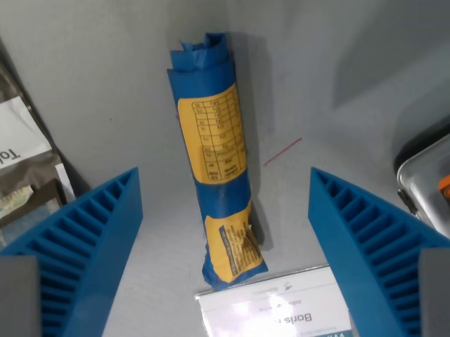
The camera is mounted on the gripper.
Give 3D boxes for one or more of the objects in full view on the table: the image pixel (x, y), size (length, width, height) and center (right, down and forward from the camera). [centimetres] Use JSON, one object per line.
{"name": "blue rolled snack wrapper", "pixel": [202, 77], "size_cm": [14.7, 3.7, 3.3], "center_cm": [-0.5, 0.1, 24.7]}

